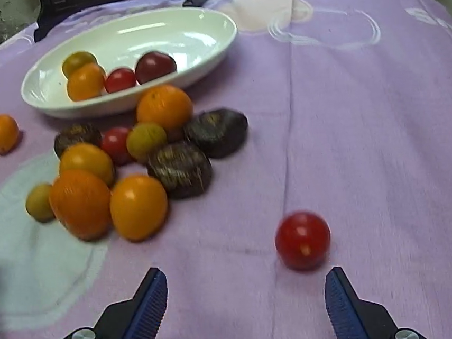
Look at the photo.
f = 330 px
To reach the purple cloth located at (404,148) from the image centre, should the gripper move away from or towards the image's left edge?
away from

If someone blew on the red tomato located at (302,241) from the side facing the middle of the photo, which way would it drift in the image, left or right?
right

